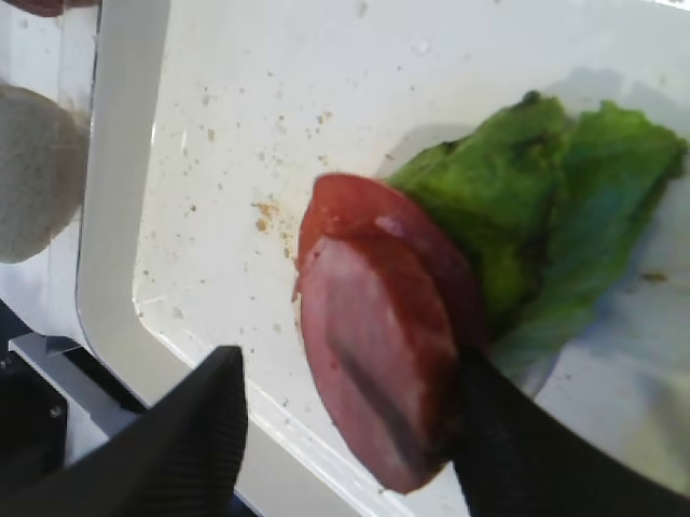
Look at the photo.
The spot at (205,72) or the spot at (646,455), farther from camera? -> the spot at (205,72)
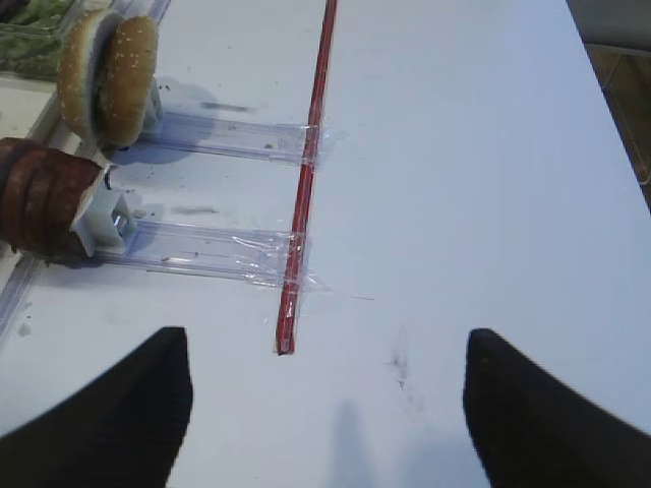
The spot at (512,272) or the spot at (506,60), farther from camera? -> the spot at (506,60)
